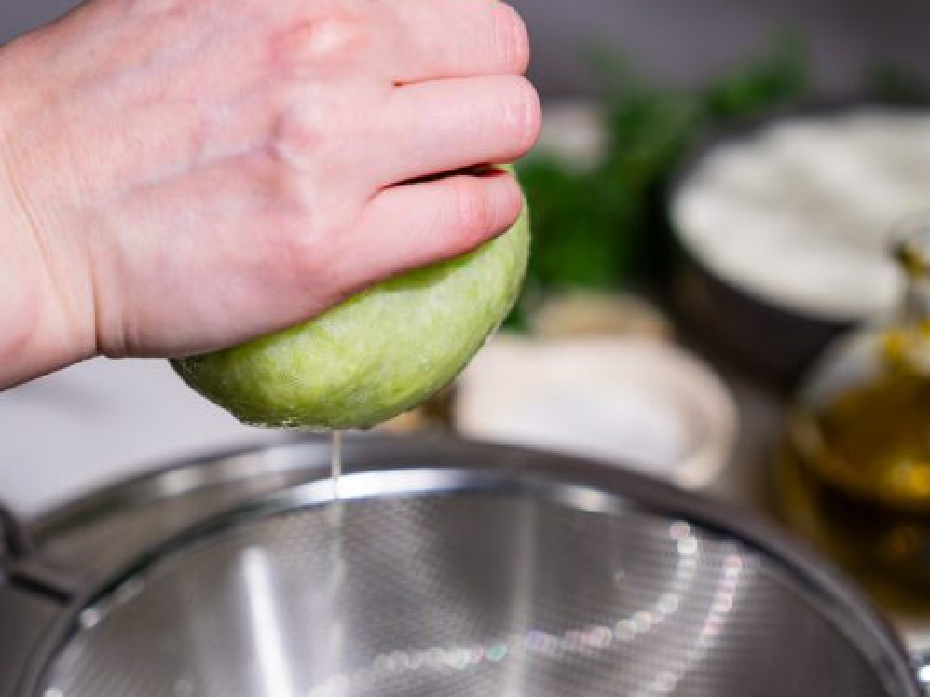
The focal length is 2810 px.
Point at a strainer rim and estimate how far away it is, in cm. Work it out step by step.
Location: (509, 476)
Endpoints: (81, 589), (899, 636)
Span in pixels = sqrt((899 - 81)**2 + (636 - 589)**2) = 819 px
Actual span ~ 19.9 cm
Depth = focal length * actual span / span in pixels = 2810 * 19.9 / 819 = 68.3 cm
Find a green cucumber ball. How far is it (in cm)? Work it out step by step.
Location: (371, 347)
Endpoints: (222, 405), (520, 282)
Span in pixels = sqrt((520 - 222)**2 + (405 - 282)**2) = 322 px
Actual span ~ 6.4 cm
Depth = focal length * actual span / span in pixels = 2810 * 6.4 / 322 = 55.9 cm
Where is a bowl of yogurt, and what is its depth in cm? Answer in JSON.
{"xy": [841, 213], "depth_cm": 87.2}
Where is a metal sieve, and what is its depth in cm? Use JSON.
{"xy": [474, 662], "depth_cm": 70.2}
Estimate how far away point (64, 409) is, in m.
0.815
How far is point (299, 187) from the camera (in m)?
0.526
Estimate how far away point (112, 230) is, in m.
0.529
